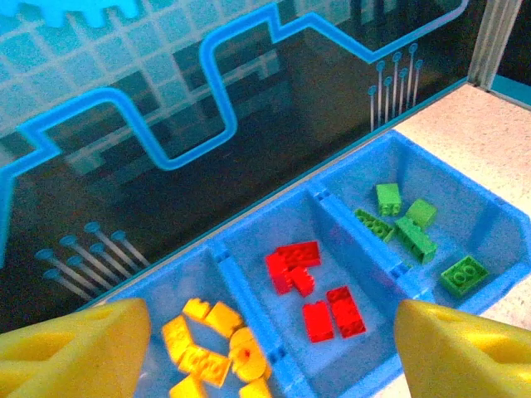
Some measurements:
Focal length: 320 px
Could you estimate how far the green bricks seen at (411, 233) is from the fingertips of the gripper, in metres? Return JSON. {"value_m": 0.406}
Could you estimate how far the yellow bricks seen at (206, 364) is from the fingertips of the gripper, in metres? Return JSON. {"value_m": 0.370}
